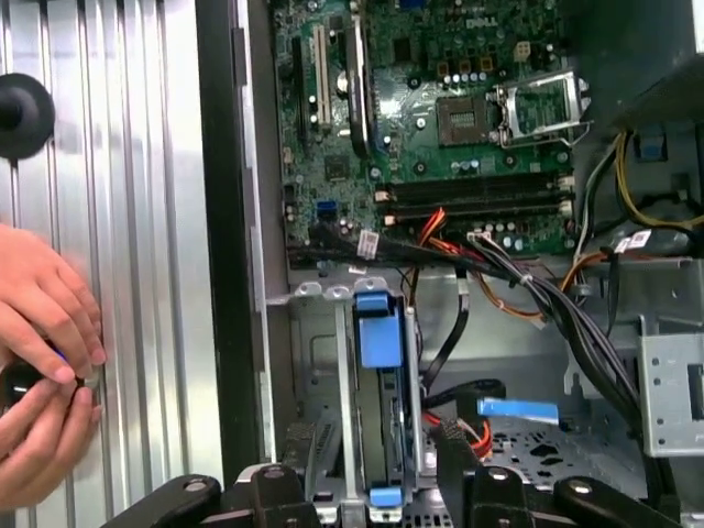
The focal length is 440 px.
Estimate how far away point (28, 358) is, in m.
0.345
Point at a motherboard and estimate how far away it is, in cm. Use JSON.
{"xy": [439, 99], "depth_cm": 37.0}
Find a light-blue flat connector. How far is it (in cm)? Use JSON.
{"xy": [517, 409], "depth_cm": 18.8}
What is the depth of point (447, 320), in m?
0.386
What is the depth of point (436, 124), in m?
0.372
